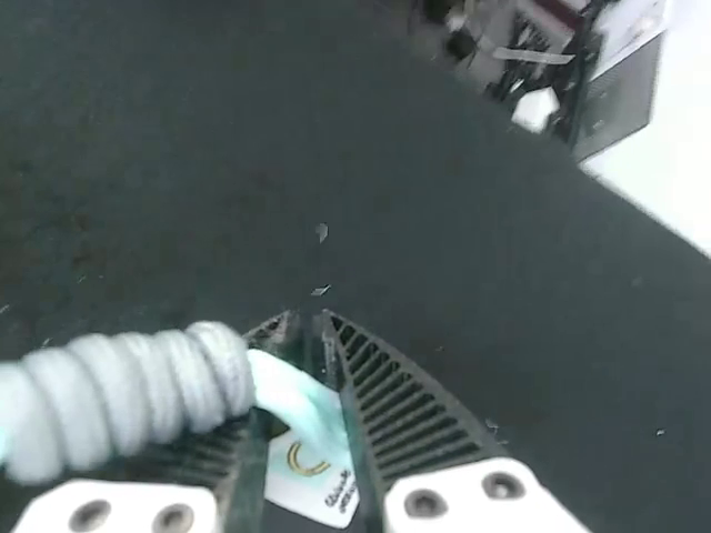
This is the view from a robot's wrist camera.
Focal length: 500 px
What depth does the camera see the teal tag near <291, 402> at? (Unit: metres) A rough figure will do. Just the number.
0.11
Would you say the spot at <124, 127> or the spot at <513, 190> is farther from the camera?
spot at <513, 190>
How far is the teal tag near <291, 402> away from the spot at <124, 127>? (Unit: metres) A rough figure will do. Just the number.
0.22
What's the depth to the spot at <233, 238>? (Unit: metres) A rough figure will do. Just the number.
0.27
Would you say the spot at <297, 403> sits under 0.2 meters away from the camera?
Yes.
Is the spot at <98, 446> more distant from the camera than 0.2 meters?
No.
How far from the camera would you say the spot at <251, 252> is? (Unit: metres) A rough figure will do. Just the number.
0.27
